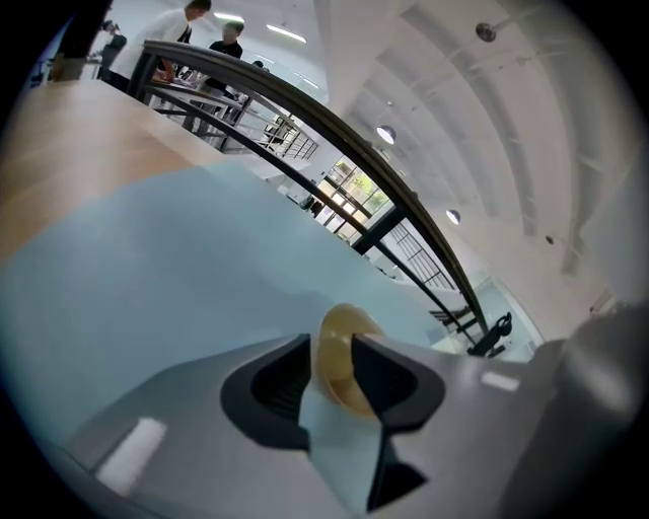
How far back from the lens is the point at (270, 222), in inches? approximately 11.8 inches
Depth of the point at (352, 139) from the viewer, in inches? approximately 16.8 inches
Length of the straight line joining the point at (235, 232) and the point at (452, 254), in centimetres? approximately 89.4 centimetres
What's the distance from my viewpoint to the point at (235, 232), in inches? approximately 8.8 inches
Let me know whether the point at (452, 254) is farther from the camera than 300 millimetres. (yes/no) yes
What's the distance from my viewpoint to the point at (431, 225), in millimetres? approximately 578 millimetres
